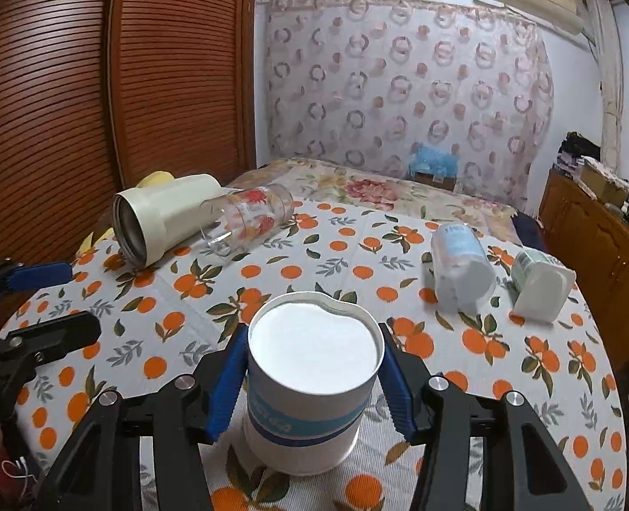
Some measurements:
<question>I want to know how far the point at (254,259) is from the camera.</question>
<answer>approx. 29.3 cm</answer>
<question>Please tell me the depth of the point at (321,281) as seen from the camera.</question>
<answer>approx. 26.5 cm</answer>
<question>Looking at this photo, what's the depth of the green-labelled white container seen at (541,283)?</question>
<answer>approx. 19.6 cm</answer>
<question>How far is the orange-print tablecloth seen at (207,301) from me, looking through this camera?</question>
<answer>approx. 23.7 cm</answer>
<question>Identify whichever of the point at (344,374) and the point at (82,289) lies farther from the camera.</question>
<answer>the point at (82,289)</answer>
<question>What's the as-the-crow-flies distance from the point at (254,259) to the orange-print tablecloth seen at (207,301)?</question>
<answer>approx. 7.5 cm</answer>
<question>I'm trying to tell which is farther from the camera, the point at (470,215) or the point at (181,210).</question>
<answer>the point at (470,215)</answer>
